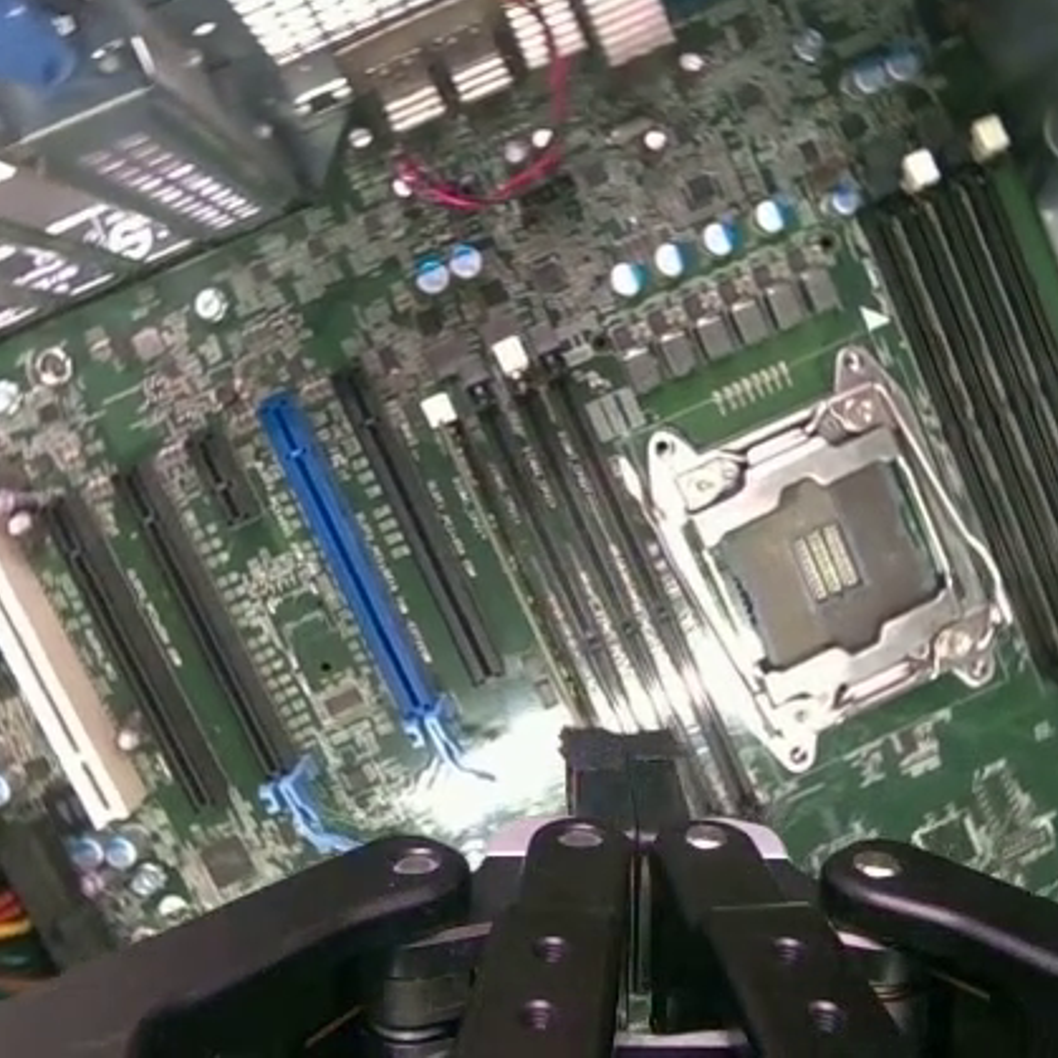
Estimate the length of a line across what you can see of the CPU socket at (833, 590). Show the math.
Actual span ≈ 8.2 cm
Opposite edges: (758, 430), (885, 700)
Apparent span = √((885 − 758)² + (700 − 430)²) = 298 px
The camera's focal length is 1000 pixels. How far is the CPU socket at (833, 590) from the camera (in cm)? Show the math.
Depth = focal length × actual span ÷ apparent span = 1000 × 8.2 ÷ 298 = 27.5 cm
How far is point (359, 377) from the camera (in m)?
0.25
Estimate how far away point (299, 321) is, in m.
0.26
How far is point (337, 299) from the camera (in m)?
0.26
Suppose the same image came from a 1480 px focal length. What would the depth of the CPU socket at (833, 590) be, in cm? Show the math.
Depth = focal length × actual span ÷ apparent span = 1480 × 8.2 ÷ 298 = 40.7 cm
